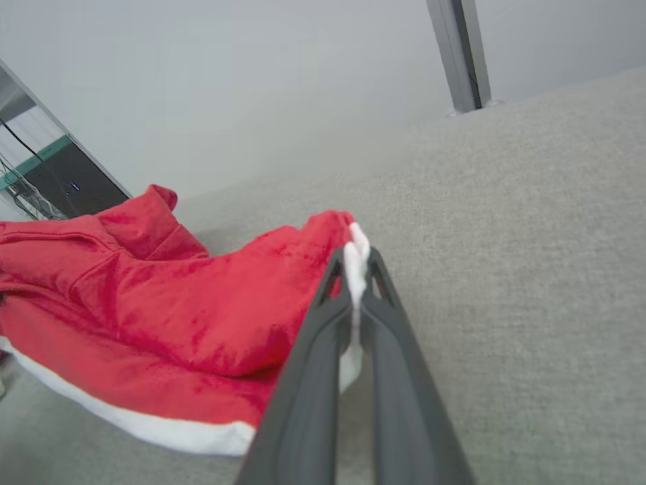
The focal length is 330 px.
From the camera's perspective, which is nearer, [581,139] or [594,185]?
[594,185]

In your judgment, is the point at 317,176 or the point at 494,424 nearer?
the point at 494,424

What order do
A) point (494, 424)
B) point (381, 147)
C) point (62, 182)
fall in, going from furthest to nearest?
1. point (62, 182)
2. point (381, 147)
3. point (494, 424)

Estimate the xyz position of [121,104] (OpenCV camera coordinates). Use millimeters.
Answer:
(-462, -318, 796)

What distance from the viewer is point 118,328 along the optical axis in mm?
176

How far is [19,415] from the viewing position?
270mm

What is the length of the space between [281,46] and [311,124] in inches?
5.82

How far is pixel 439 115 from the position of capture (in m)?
0.588

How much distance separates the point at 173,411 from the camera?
5.27 inches

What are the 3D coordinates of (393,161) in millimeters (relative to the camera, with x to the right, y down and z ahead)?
(62, -72, 284)

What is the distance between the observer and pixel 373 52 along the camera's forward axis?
0.553m

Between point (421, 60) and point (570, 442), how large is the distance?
58.5 cm

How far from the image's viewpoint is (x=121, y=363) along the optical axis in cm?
15.7

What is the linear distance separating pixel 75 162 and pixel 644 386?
6.881 feet

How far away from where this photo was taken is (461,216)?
18.9cm

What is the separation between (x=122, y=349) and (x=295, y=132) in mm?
610

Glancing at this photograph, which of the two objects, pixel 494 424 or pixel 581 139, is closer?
pixel 494 424

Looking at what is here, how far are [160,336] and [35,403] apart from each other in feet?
0.653

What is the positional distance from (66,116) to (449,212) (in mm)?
1020

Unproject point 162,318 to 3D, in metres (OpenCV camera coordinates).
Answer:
(-0.077, 0.037, 0.168)

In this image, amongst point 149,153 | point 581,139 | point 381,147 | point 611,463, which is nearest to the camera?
point 611,463

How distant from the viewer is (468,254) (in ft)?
0.546

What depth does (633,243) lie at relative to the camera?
12.6cm
